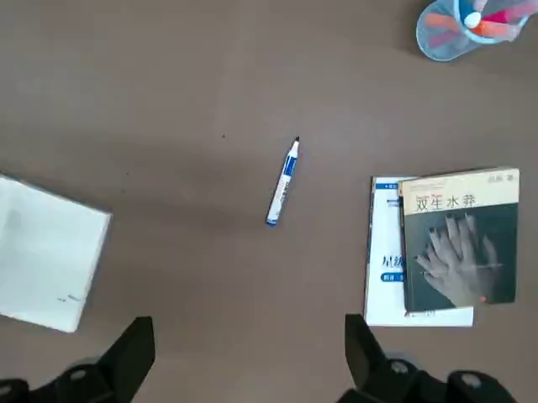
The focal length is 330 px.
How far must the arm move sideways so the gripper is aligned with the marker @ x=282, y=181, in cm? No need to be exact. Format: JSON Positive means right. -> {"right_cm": 3}
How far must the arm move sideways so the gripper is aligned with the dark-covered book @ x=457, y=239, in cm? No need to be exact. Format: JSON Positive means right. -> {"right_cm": 29}
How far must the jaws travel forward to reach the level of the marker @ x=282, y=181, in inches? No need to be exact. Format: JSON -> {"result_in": 13}
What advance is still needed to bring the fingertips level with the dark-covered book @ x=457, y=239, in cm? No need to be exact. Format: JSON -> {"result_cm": 33}
